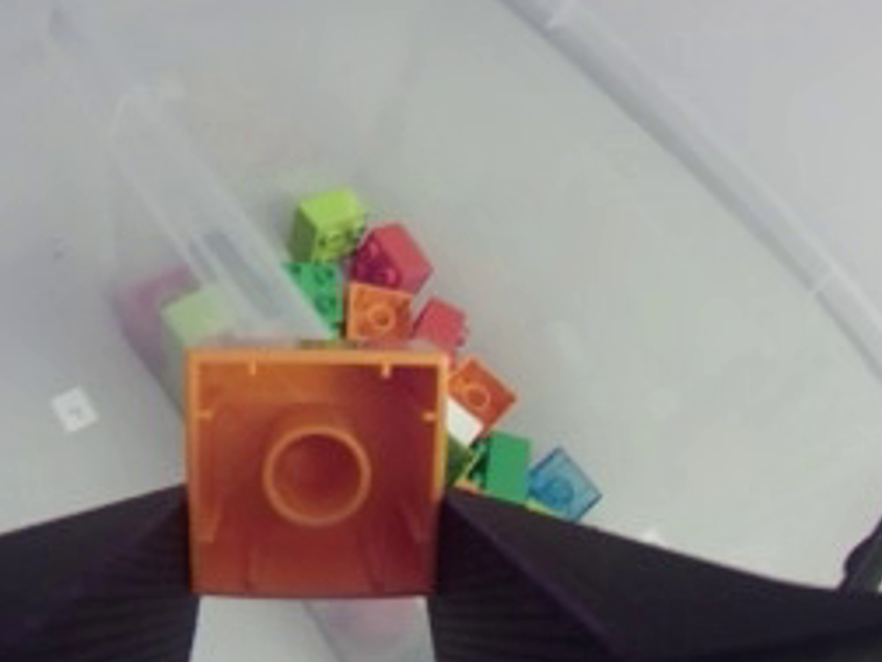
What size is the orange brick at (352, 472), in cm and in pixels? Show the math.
Physical size ≈ 3.1 cm
Opposite edges: (187, 472), (442, 472)
Apparent size = 442 − 187 = 255 px
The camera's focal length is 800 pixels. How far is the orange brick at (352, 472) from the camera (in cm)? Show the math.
Distance = focal length × physical size ÷ apparent size = 800 × 3.1 ÷ 255 = 9.7 cm
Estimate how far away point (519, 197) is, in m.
0.328
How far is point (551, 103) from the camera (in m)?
0.302
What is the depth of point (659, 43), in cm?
54.1
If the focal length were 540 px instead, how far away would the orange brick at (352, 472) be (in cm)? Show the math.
Distance = focal length × physical size ÷ apparent size = 540 × 3.1 ÷ 255 = 6.6 cm
